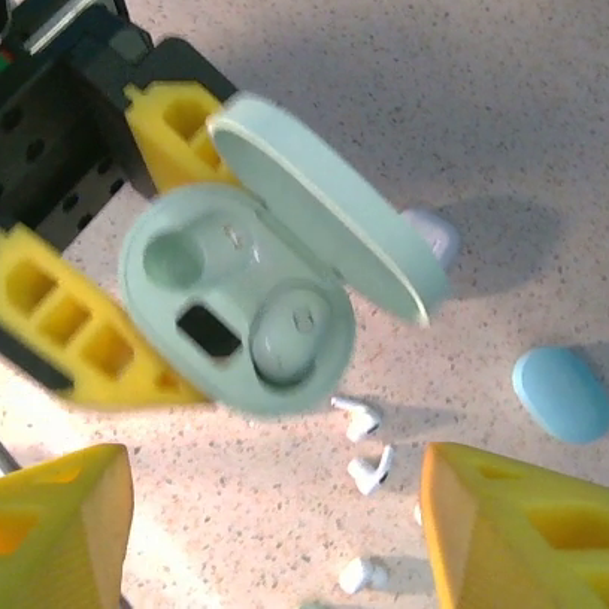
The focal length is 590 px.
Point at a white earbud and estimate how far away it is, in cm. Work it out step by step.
Position in the image: (370, 475)
Opposite edges: (354, 479), (392, 465)
Apparent size = sqrt((392 - 354)**2 + (479 - 465)**2) = 40 px
True size ~ 2.4 cm
Depth = focal length * true size / apparent size = 590 * 2.4 / 40 = 35.4 cm
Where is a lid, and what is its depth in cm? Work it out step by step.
Position in the image: (306, 184)
Opposite edges: (224, 107), (435, 307)
Apparent size = sqrt((435 - 224)**2 + (307 - 107)**2) = 291 px
True size ~ 5.4 cm
Depth = focal length * true size / apparent size = 590 * 5.4 / 291 = 10.9 cm
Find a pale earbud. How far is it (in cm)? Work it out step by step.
Position in the image: (363, 572)
Opposite edges: (340, 578), (387, 571)
Apparent size = sqrt((387 - 340)**2 + (578 - 571)**2) = 48 px
True size ~ 2.8 cm
Depth = focal length * true size / apparent size = 590 * 2.8 / 48 = 34.4 cm
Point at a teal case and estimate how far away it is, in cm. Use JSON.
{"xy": [238, 273], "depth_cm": 13.2}
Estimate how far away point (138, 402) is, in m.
0.132
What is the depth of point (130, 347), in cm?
13.5
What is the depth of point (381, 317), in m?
0.384
